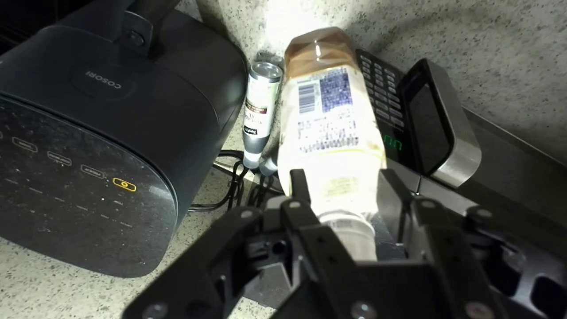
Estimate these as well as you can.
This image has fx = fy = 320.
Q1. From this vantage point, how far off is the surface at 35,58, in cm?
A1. roughly 33 centimetres

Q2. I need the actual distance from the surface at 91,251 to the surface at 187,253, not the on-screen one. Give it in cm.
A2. roughly 40 centimetres

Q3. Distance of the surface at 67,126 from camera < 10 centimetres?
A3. no

